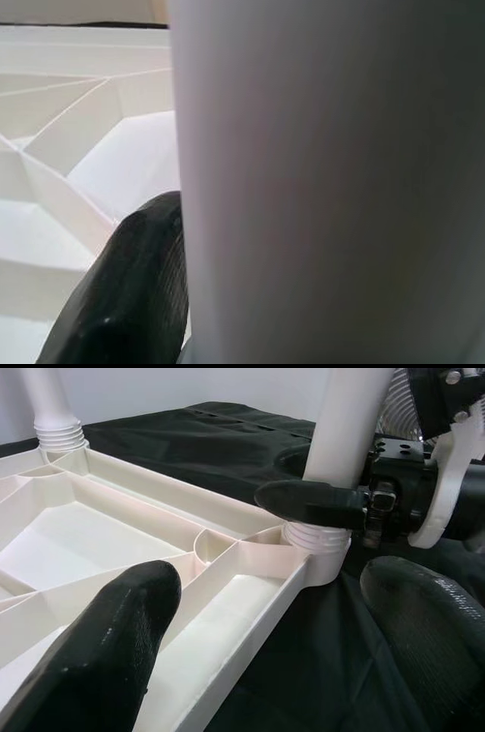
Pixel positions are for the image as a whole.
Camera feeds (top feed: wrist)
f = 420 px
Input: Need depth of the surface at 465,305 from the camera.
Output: 5.9 centimeters from the camera.
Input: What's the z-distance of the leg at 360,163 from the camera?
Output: It's about 4.8 centimeters away.
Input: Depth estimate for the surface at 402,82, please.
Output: 4.3 centimeters or so.
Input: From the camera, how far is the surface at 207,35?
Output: 5.0 centimeters or so.
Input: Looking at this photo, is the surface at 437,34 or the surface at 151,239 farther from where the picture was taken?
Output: The surface at 151,239 is further away.
